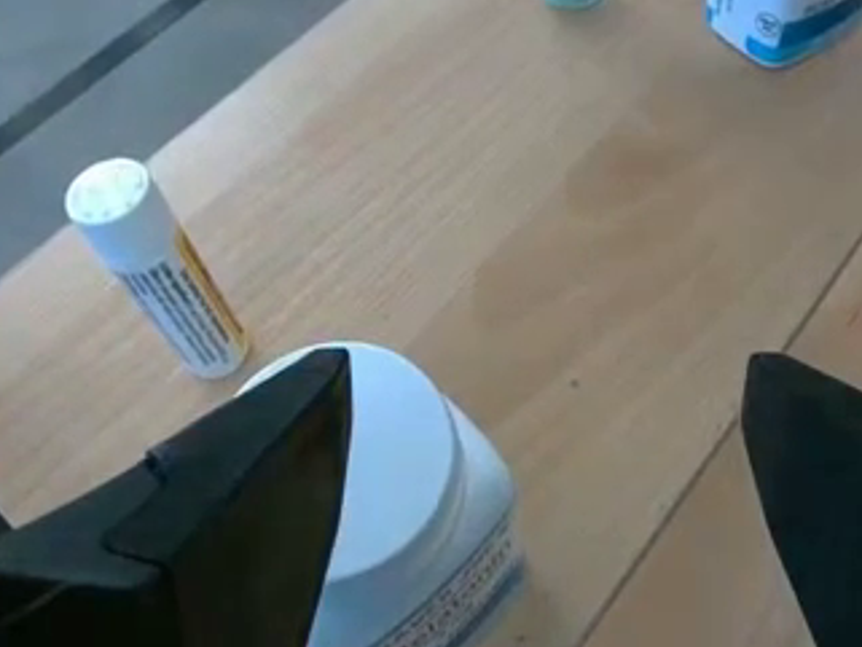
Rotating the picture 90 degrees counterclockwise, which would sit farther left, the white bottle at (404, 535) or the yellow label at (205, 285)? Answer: the yellow label
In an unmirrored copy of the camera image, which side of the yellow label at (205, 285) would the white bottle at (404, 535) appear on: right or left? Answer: right
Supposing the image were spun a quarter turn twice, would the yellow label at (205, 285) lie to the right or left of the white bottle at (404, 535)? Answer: right
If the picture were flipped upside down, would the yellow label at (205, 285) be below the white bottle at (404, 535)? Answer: yes
